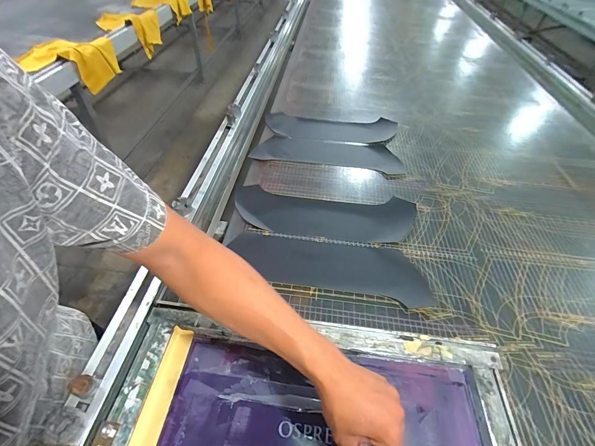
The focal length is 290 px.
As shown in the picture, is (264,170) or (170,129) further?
(170,129)

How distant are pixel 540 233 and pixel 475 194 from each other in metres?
0.166

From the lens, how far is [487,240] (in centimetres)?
65.9

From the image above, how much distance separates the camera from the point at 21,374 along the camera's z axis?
0.220m

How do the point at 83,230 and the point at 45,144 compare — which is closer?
the point at 45,144

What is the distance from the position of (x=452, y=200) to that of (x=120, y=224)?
74.6 centimetres

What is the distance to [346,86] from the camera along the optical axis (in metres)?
1.169

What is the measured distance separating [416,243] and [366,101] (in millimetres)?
701

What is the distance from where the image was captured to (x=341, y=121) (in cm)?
98.2

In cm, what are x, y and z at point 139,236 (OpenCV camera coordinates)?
(-14.3, 1.2, 26.5)

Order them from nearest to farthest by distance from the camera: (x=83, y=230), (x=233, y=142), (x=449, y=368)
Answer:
(x=83, y=230) < (x=449, y=368) < (x=233, y=142)

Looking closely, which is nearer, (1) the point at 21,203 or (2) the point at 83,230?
(1) the point at 21,203

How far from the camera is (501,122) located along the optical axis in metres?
1.075

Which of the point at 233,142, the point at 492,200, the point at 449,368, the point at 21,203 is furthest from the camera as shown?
the point at 233,142

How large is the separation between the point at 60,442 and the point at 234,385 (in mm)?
211

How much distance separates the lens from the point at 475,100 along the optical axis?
114.2 centimetres

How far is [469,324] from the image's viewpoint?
0.527 m

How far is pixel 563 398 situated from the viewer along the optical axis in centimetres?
44.8

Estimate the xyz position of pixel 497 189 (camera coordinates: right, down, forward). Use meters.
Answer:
(0.540, -0.091, 0.794)

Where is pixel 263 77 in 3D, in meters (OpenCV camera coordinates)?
(-0.127, -0.540, 1.088)

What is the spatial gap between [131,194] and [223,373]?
32.9cm

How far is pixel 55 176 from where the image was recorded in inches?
8.06

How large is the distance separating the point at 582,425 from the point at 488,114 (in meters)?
1.045
